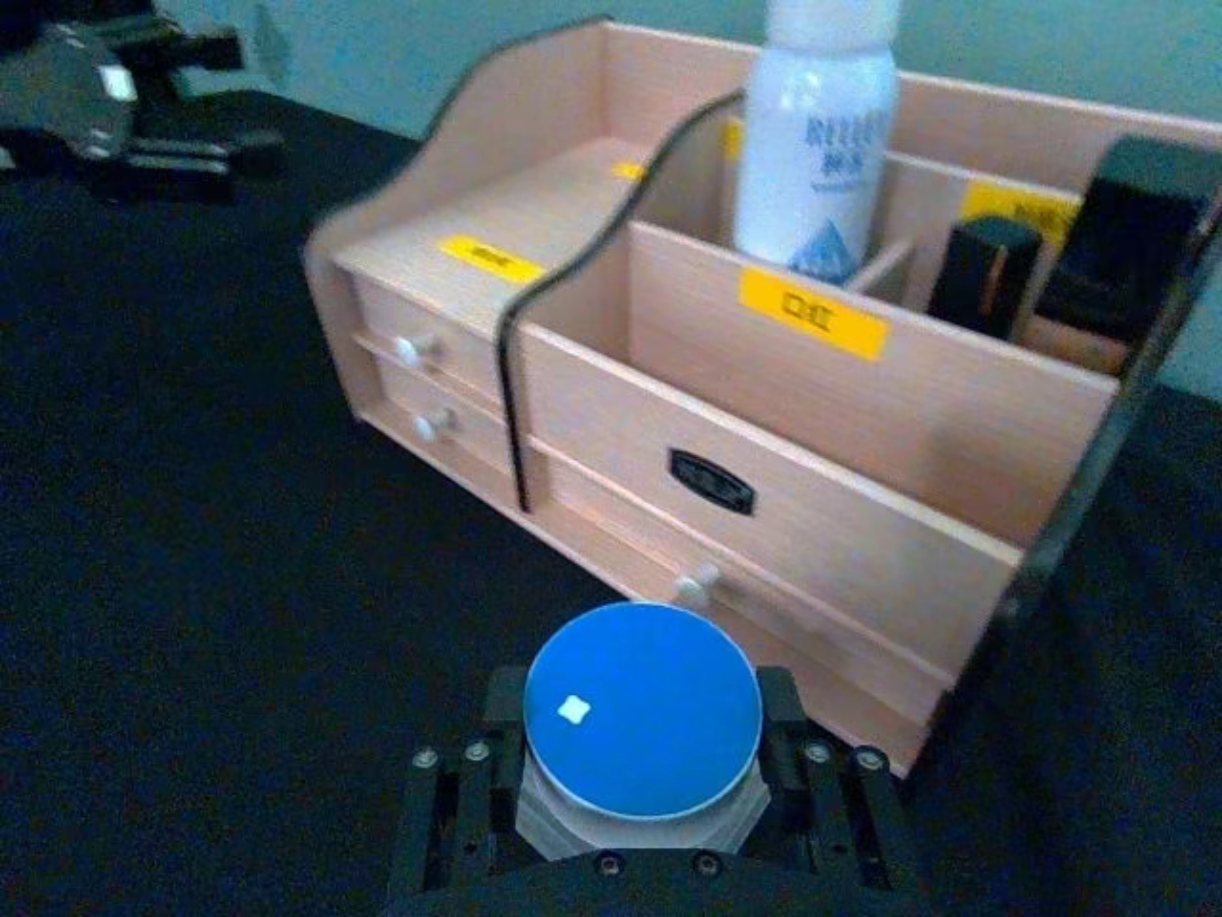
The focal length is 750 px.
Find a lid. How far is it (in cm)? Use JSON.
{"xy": [642, 696], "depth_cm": 14.6}
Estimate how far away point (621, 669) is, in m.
0.149
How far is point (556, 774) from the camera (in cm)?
13.8
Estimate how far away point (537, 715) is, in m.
0.144
